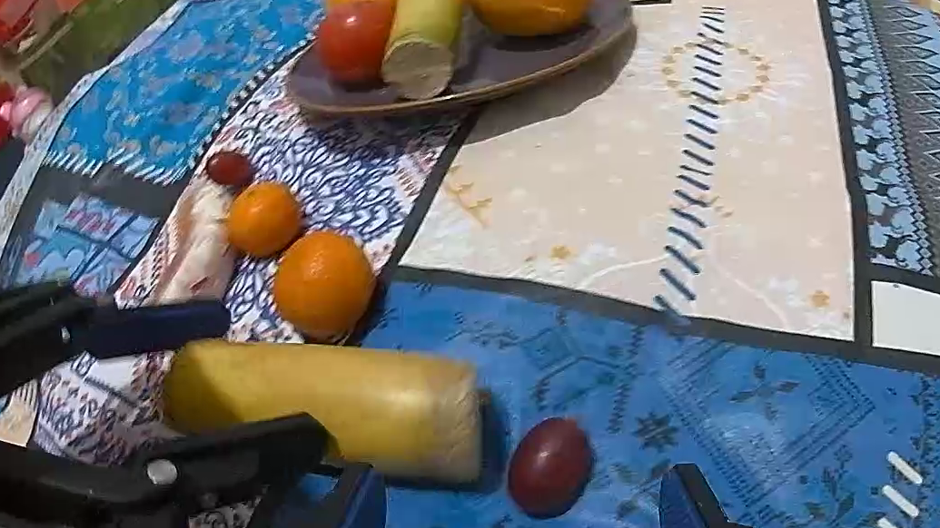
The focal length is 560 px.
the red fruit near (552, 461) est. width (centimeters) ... 2
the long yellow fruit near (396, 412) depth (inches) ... 6
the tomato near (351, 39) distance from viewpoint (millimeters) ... 247
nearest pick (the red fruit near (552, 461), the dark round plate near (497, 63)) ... red fruit
